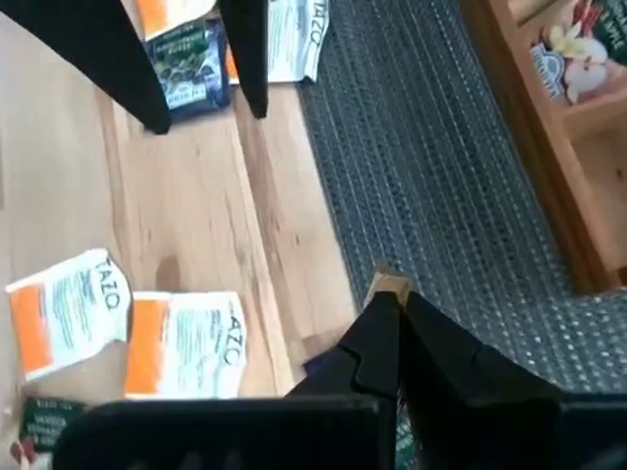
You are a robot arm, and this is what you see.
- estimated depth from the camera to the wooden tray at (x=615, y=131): 8.3 inches
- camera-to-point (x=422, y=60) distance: 10.4 inches
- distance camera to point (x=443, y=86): 10.1 inches
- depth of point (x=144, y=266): 11.2 inches
